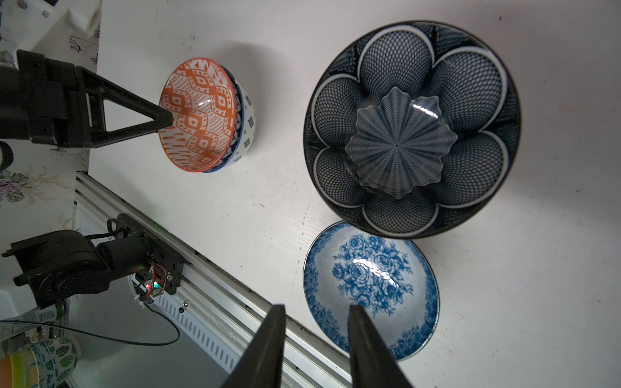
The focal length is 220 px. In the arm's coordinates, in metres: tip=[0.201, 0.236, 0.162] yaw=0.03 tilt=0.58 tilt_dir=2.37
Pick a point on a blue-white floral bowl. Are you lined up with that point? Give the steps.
Blue-white floral bowl: at (365, 270)
Spot straight below the gripper: (369, 238)
Error right in the image: about -0.005 m
Error up in the image: about -0.034 m
Image right, in the arm's axes = (cos(yaw), sin(yaw)) = (cos(0.03), sin(0.03)) = (1.000, 0.030)
Image up, in the arm's axes = (-sin(yaw), cos(yaw)) = (-0.030, 1.000)
Move = error right * image right + error up * image up = -0.005 * (1.000, 0.030) + (-0.034) * (-0.030, 1.000) = (-0.004, -0.034) m
Goal = tip + move = (0.201, 0.236) + (-0.004, -0.034) = (0.197, 0.202) m
Length of the move = sqrt((-0.004)^2 + (-0.034)^2) = 0.034 m
Lined up (within 0.02 m)? 0.034 >= 0.02, so no
